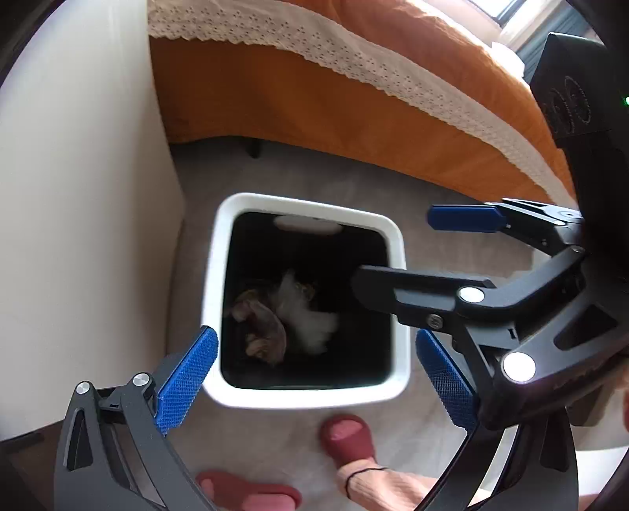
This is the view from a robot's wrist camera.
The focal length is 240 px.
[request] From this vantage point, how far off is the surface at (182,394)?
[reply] 7.0 cm.
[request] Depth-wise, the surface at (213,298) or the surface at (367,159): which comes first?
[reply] The surface at (213,298).
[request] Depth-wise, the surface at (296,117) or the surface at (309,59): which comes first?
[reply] The surface at (309,59).
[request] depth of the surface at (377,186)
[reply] 68.9 cm.
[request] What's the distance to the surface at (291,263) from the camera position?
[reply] 39.0 cm.
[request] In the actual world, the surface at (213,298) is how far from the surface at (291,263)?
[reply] 19.9 cm.
